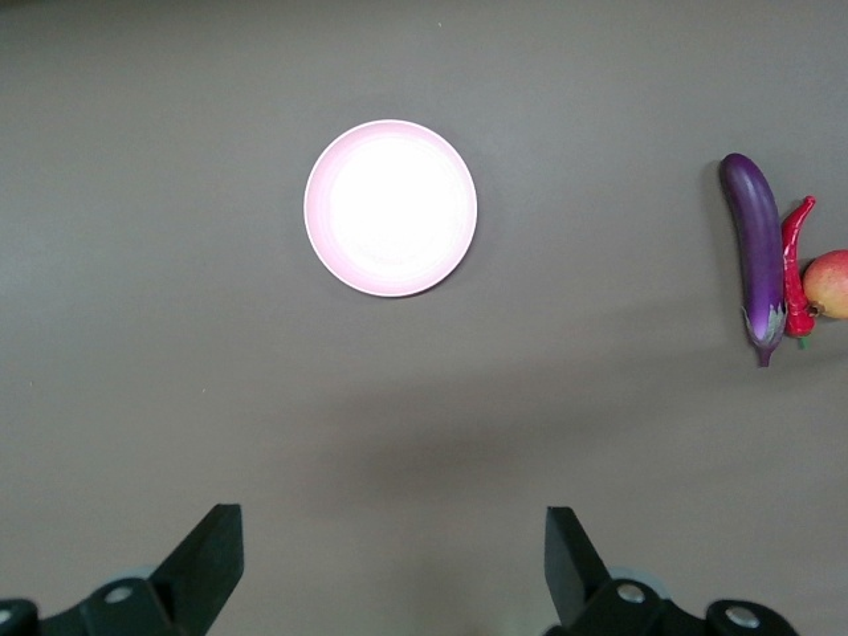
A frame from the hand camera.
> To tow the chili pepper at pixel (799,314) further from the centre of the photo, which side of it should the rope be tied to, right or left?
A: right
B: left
A
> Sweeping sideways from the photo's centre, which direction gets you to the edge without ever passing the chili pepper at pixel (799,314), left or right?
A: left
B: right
A
